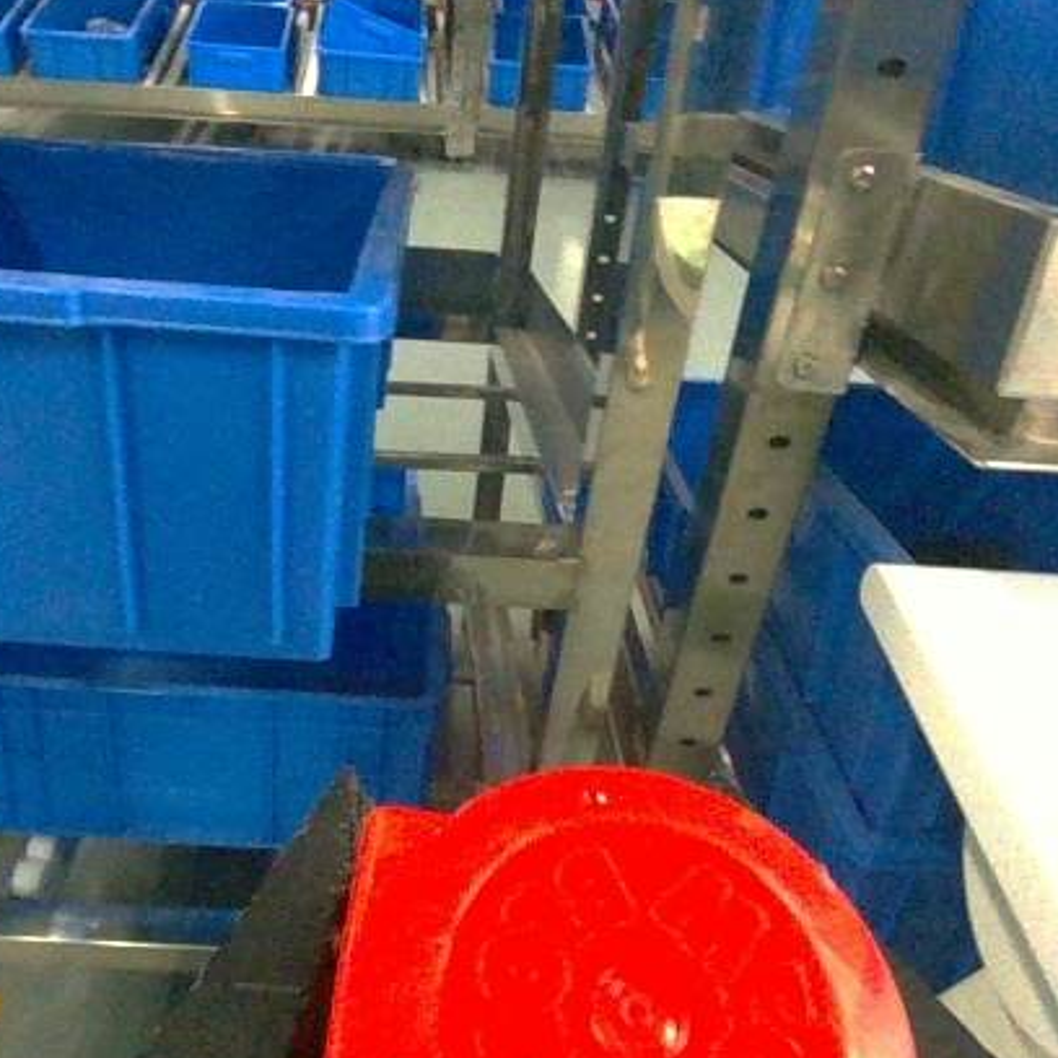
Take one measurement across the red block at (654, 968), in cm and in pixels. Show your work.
True size ≈ 3.6 cm
Opposite edges: (340, 968), (888, 968)
Size in pixels = 888 - 340 = 548 px
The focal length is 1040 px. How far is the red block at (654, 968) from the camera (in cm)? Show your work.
Distance from the camera = focal length × true size / size in pixels = 1040 × 3.6 / 548 = 6.8 cm
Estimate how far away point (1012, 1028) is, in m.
0.47
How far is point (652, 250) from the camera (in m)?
0.51
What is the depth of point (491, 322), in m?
1.21
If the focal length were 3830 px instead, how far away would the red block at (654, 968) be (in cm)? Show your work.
Distance from the camera = focal length × true size / size in pixels = 3830 × 3.6 / 548 = 25.2 cm
